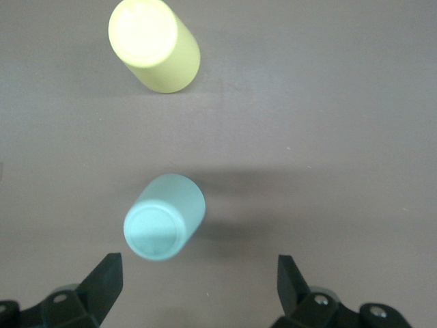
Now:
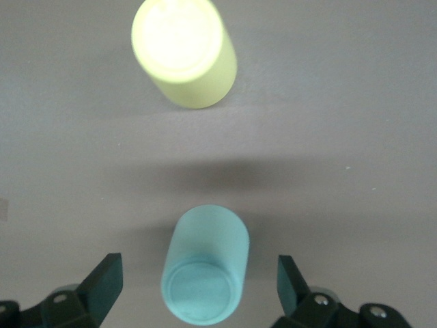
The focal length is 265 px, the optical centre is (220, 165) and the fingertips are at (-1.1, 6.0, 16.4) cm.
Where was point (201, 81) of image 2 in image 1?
[162, 68]
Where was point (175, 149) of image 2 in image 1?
[147, 126]
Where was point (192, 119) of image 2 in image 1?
[162, 101]
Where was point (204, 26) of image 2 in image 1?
[163, 24]
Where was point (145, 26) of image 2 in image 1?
[119, 23]
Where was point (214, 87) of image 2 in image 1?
[177, 75]
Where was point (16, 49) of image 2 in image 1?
[16, 34]
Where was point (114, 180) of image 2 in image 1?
[95, 149]
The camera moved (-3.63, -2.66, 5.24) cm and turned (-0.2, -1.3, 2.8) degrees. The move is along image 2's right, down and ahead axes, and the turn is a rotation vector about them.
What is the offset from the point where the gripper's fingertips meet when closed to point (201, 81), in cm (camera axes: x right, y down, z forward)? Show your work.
In image 1: (162, 68)
Lens distortion: small
With the camera's turn undone = (162, 68) rotated by (0.2, 1.3, -2.8) degrees = (164, 70)
Shift in x = 164 - 201 = -37 px
Pixels from centre = 164 - 220 = -56 px
Depth = (focal length * move right - pixels from centre * move ahead) / shift = (265 * (-3.63) - (-56) * 5.24) / (-37) = (-961.95 - (-293.44)) / (-37) = -668.51 / (-37) = 18.1 cm
Right of the camera = (x - centre x) * depth / focal length = (201 - 220) * 18.1 / 265 = -1.3 cm
Down from the camera = (y - centre y) * depth / focal length = (81 - 165) * 18.1 / 265 = -5.7 cm
Offset = (right, down, depth) - fingertips = (-1.3, -5.7, 18.1) - (-1.1, 6.0, 16.4) = (-0.2, -11.7, 1.7) cm
If I closed now, would that point be between the fingertips? no
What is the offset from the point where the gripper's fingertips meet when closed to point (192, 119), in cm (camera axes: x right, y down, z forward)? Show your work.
In image 1: (162, 101)
Lens distortion: small
With the camera's turn undone = (162, 101) rotated by (0.2, 1.3, -2.8) degrees = (165, 103)
Shift in x = 165 - 192 = -27 px
Pixels from centre = 165 - 220 = -55 px
Depth = (focal length * move right - pixels from centre * move ahead) / shift = (265 * (-3.63) - (-55) * 5.24) / (-27) = (-961.95 - (-288.2)) / (-27) = -673.75 / (-27) = 25.0 cm
Right of the camera = (x - centre x) * depth / focal length = (192 - 220) * 25.0 / 265 = -2.6 cm
Down from the camera = (y - centre y) * depth / focal length = (119 - 165) * 25.0 / 265 = -4.3 cm
Offset = (right, down, depth) - fingertips = (-2.6, -4.3, 25.0) - (-1.1, 6.0, 16.4) = (-1.5, -10.3, 8.6) cm
If I closed now, would that point be between the fingertips? no
